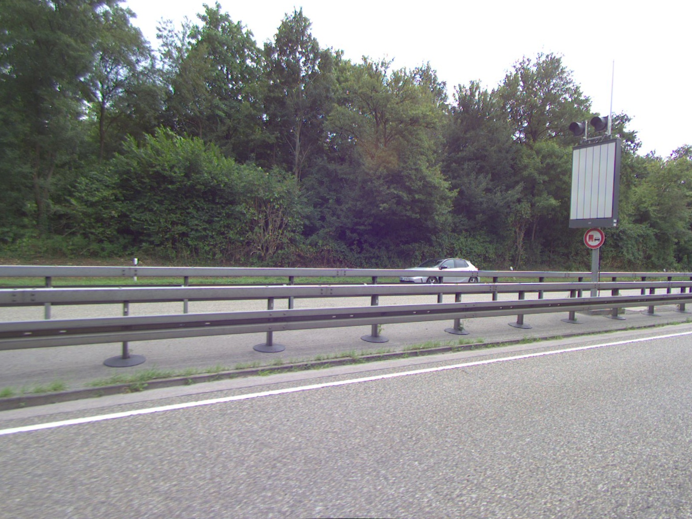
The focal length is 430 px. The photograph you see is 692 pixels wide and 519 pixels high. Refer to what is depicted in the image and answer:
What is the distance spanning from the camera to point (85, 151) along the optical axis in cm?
2343

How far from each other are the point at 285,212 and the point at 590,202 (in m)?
17.2

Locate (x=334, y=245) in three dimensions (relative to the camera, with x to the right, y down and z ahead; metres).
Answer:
(-0.71, -0.88, 26.69)

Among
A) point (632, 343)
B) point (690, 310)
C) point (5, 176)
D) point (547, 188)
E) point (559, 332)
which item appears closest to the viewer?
point (632, 343)

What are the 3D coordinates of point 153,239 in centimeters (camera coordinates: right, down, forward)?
(-967, -97, 2158)

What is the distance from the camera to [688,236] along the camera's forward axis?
177ft

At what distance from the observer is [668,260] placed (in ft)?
171

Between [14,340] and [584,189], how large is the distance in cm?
1341

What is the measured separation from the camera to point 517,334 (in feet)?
27.7

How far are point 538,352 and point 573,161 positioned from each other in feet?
26.0

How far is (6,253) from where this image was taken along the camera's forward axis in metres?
19.3

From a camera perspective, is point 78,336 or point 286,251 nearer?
point 78,336

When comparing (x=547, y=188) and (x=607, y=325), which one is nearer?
(x=607, y=325)

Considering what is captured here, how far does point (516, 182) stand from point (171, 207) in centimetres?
2427

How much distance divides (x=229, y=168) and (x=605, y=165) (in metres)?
17.8

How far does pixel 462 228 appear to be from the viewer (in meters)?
32.7

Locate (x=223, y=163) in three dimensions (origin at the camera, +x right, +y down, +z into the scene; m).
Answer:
(-6.47, -4.88, 22.74)

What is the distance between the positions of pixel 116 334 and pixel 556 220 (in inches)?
1573

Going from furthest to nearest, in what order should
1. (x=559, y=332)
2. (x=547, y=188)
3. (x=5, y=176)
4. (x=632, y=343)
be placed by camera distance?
(x=547, y=188), (x=5, y=176), (x=559, y=332), (x=632, y=343)

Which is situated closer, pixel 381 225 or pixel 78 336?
pixel 78 336

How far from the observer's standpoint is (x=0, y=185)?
63.0 ft

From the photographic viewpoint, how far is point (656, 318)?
11.3 meters

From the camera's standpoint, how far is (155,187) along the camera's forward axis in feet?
73.2
